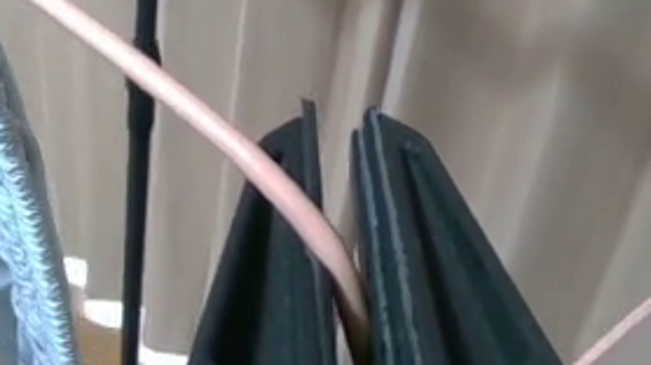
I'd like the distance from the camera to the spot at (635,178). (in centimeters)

69.6cm.

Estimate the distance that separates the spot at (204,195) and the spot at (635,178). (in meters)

0.602m.

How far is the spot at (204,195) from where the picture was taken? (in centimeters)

109.3cm.

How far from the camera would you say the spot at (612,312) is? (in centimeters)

78.6cm.

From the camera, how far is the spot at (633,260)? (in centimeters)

74.3cm.

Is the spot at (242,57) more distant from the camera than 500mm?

Yes.

